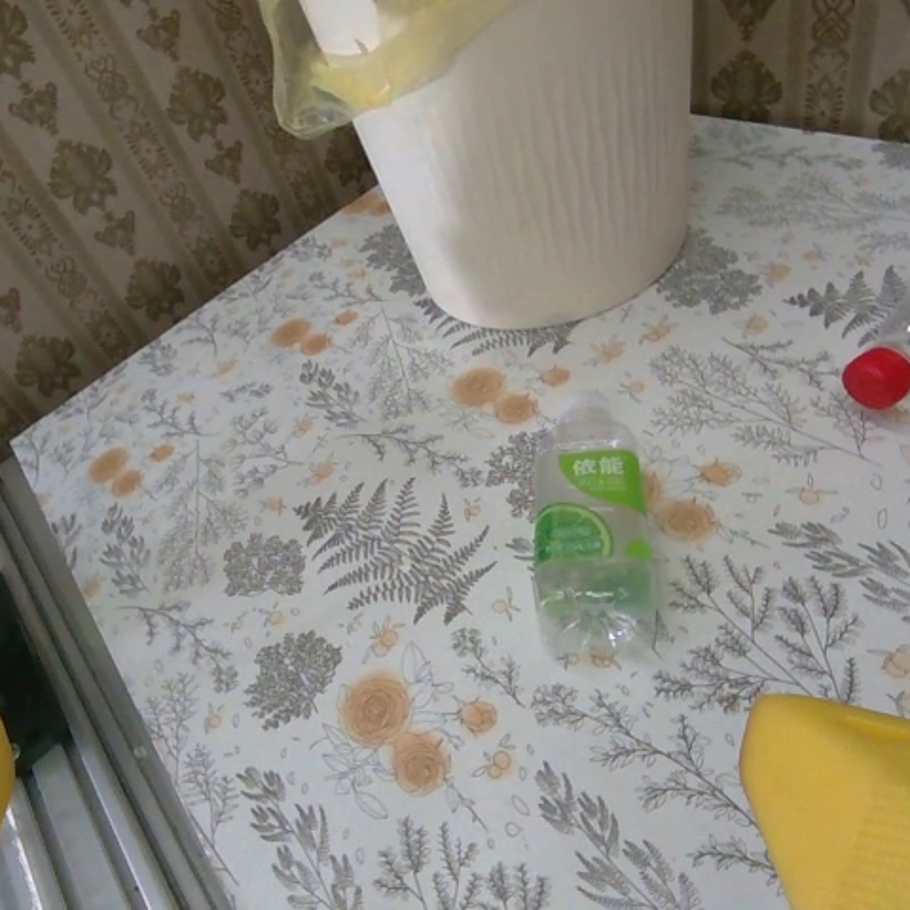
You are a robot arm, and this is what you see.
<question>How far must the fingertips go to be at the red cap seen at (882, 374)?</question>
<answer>41.5 cm</answer>
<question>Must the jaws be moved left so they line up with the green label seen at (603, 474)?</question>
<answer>No</answer>
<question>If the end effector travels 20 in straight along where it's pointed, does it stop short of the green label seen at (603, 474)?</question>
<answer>No</answer>
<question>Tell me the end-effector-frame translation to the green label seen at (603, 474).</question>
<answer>12.5 cm right / 10.3 cm down / 27.8 cm forward</answer>
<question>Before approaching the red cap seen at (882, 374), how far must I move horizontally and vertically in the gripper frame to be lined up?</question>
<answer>27.8 cm right / 5.6 cm down</answer>
